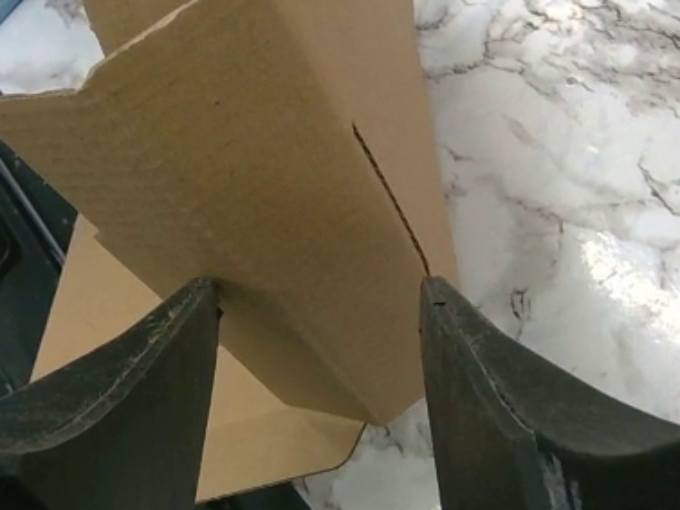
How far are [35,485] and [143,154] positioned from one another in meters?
0.068

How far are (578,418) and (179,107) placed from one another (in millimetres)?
78

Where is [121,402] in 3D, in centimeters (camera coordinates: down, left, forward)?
(1.8, 2.6, 8.7)

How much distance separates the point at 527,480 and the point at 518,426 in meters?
0.012

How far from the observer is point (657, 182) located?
0.276 metres

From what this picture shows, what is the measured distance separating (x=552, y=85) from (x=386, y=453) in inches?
6.87

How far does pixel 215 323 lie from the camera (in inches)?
5.65

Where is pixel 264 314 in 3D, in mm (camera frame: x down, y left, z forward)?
(13, 17, 161)

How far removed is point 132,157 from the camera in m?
0.121

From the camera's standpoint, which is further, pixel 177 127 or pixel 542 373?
pixel 177 127

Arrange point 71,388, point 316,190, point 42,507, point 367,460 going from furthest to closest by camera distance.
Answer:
point 367,460
point 316,190
point 71,388
point 42,507

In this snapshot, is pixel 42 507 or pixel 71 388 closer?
pixel 42 507

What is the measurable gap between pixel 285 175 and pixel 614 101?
0.685ft

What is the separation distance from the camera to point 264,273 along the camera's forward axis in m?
0.149

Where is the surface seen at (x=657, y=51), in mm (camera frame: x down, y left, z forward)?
(-86, -134, 291)

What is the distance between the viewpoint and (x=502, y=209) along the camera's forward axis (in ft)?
0.998

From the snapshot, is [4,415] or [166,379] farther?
[166,379]

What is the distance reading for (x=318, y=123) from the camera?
13.0 cm

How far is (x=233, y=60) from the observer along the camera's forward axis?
11.5 centimetres

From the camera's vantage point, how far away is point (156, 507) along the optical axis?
0.102 m

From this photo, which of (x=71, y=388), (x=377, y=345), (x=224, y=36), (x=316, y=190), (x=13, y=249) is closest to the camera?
(x=71, y=388)

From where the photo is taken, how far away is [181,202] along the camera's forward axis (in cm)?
13.0

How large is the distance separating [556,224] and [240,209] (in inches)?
7.45
